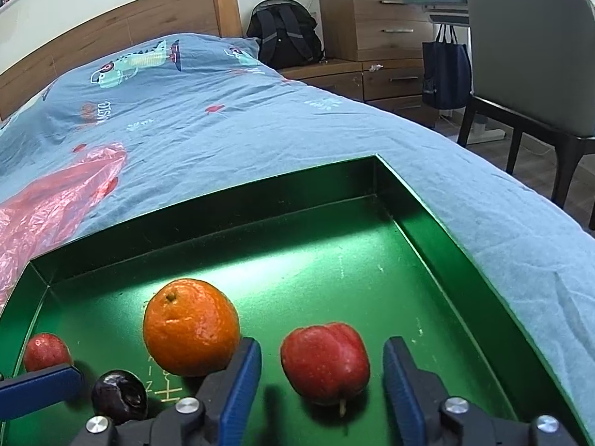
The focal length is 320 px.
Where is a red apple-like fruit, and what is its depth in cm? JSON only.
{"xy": [326, 363], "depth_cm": 10.7}
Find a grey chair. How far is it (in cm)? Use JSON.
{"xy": [533, 34], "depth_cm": 49.1}
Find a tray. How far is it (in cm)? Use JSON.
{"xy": [435, 226], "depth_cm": 15.1}
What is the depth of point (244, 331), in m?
0.154
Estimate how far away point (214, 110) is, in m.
0.520
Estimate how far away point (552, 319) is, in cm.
12.3
